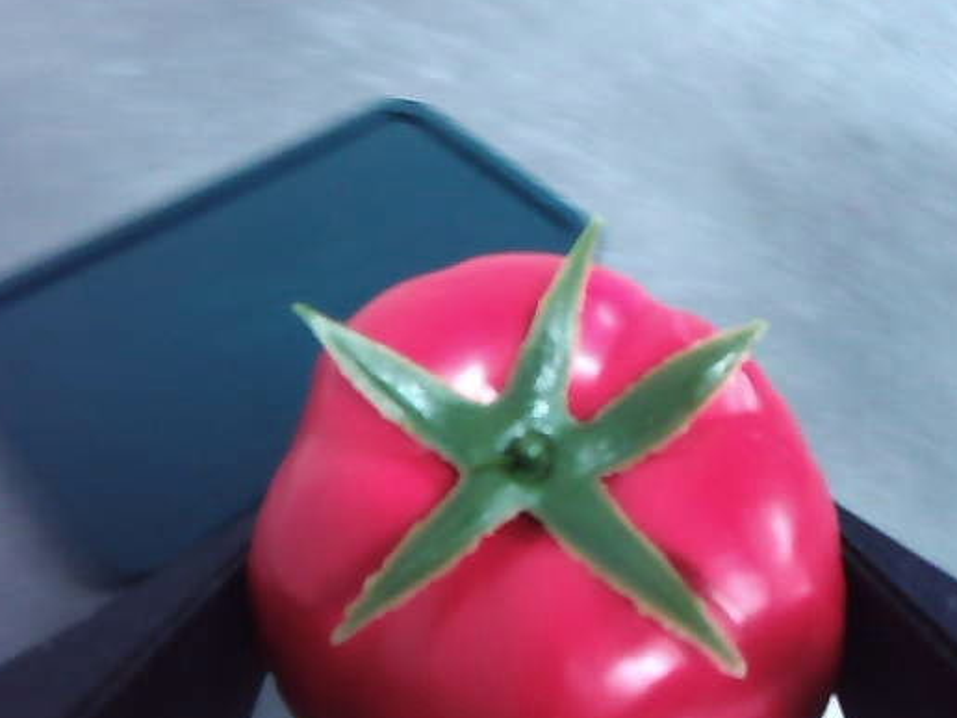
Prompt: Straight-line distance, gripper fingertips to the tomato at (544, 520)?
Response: 0.028 m

